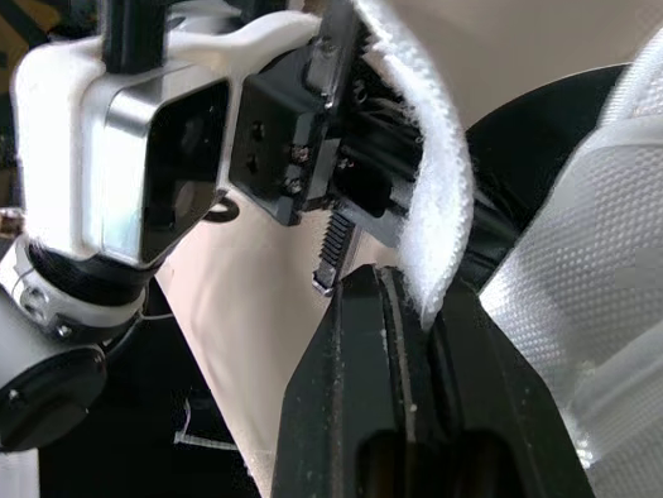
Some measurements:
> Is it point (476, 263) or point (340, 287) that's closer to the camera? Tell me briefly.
Looking at point (476, 263) and point (340, 287), the camera sits closer to point (340, 287).
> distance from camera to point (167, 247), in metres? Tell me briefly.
The range from the camera to point (167, 247) is 0.123 m.
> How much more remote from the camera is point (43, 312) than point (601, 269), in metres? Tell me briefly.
Point (43, 312) is farther from the camera than point (601, 269) by 0.129 m.
